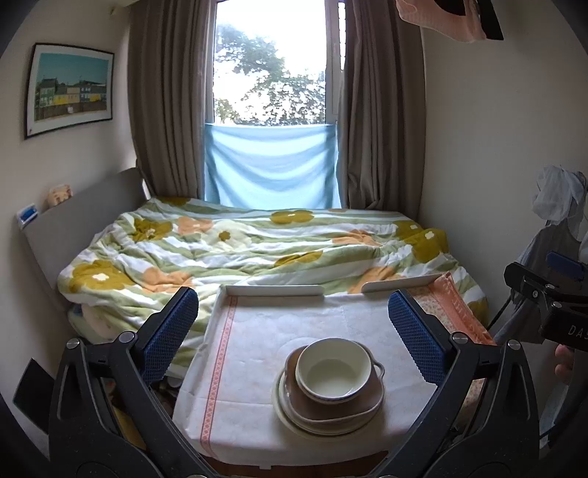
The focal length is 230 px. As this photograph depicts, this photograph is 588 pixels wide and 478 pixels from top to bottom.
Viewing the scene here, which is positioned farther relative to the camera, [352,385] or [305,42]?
[305,42]

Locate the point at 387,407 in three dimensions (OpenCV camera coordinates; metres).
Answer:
(0.167, 0.324, 0.279)

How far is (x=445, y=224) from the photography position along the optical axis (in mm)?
1180

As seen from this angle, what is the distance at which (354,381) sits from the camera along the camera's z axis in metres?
0.286

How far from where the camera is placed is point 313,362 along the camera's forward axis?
1.065ft

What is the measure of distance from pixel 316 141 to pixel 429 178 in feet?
2.809

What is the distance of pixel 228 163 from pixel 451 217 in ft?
5.126

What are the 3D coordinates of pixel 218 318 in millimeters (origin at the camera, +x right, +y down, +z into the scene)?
(-175, 218, 477)

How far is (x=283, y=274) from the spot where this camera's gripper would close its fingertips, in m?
0.736

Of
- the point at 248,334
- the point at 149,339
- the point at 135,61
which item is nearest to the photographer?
the point at 149,339

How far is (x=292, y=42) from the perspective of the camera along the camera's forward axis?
126.5 cm

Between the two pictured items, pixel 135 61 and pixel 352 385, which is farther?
pixel 135 61

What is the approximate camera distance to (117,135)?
1098mm

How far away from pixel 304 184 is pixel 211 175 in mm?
718

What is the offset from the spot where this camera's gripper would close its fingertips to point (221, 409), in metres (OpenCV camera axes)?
(-0.127, 0.288, 0.153)

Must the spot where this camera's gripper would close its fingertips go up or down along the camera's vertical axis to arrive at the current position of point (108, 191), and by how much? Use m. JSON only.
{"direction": "up", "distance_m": 0.238}

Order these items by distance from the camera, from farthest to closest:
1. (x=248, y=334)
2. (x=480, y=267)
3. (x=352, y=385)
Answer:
(x=480, y=267)
(x=248, y=334)
(x=352, y=385)

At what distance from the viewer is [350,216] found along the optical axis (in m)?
1.397

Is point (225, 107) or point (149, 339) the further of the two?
point (225, 107)

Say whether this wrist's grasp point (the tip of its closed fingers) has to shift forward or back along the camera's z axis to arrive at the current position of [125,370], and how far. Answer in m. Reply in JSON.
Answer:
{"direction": "back", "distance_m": 0.084}

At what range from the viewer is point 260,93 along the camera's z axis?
1431 mm

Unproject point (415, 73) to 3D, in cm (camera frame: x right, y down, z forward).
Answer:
(84.6, -104.9, 114.1)

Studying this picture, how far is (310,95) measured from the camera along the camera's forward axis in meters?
1.461

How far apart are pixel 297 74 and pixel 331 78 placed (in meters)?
0.249

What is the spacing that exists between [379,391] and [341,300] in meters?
0.303

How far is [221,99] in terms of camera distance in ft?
4.670

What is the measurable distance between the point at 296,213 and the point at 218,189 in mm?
682
